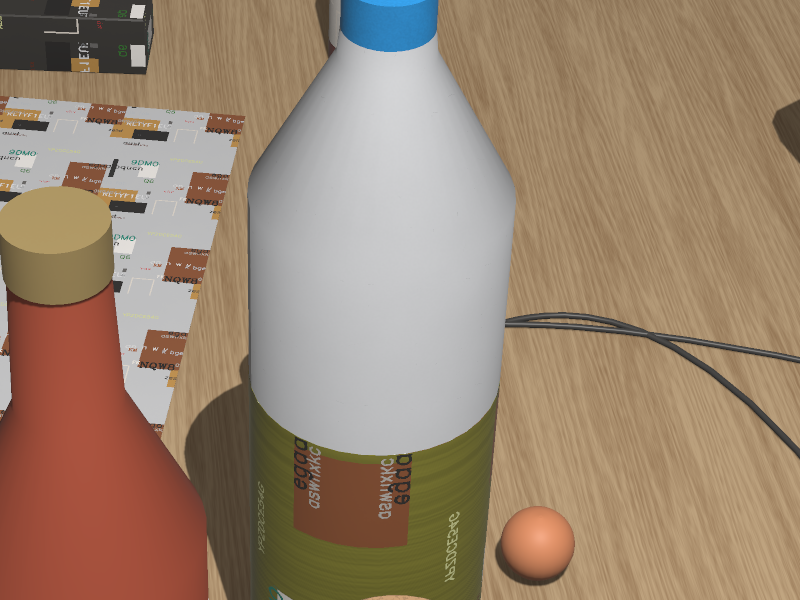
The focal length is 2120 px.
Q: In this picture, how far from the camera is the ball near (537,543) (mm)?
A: Roughly 859 millimeters.
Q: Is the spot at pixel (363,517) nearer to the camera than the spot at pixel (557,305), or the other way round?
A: The spot at pixel (363,517).
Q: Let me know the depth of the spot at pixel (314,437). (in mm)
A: Roughly 710 millimeters.
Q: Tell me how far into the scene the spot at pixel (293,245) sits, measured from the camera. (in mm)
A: Roughly 667 millimeters.
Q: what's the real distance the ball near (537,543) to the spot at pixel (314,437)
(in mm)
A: Roughly 180 millimeters.
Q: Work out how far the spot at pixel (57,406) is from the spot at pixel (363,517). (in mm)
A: Roughly 172 millimeters.
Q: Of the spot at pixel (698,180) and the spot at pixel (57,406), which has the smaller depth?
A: The spot at pixel (57,406).
